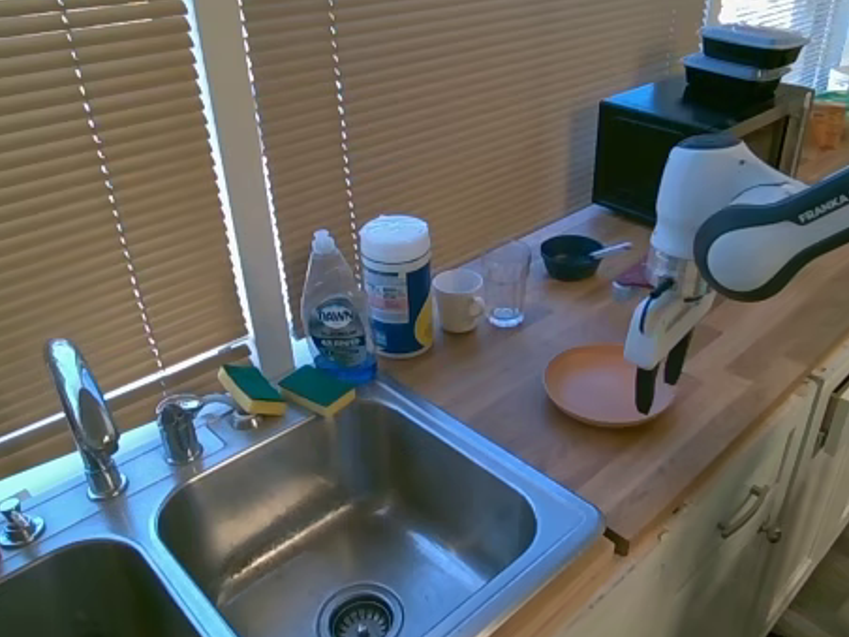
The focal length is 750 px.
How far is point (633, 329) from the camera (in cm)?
87.7
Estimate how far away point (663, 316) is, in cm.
86.5
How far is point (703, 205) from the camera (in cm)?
82.8
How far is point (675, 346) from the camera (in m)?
1.013
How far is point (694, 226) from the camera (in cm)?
84.3
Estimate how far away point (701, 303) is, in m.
0.967
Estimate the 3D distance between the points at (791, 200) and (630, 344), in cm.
25.3
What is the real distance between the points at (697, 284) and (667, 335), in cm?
7.0
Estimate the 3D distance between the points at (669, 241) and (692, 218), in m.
0.041
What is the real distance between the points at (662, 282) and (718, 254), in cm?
13.4
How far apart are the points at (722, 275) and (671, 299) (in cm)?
13.0
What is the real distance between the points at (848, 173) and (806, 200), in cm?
4.0
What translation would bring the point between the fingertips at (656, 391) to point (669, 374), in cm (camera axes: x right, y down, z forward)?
2.5, -2.0, 2.5
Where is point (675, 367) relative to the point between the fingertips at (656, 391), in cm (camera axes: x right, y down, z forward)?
2.9, -3.2, 1.5
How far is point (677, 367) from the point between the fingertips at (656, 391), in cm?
4.6
